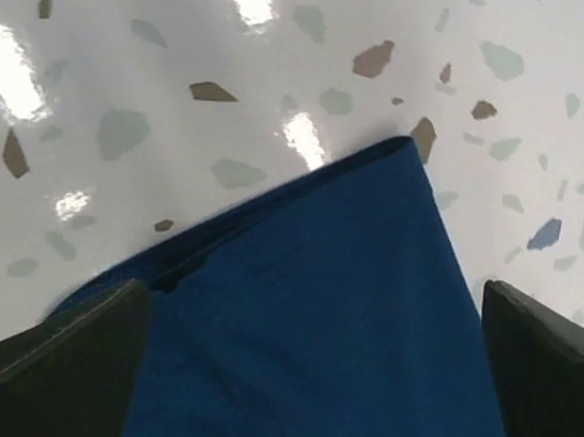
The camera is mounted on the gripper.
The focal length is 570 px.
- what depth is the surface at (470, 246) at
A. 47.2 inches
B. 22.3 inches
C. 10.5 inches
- C.
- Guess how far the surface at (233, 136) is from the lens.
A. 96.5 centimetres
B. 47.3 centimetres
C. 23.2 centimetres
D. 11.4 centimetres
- C.
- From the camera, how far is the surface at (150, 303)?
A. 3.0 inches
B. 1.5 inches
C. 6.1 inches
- C.
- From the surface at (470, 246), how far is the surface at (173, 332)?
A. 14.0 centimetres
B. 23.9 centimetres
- A.
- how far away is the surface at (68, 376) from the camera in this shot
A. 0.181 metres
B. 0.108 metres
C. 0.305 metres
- B.
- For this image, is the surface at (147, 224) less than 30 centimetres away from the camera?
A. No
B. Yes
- B.
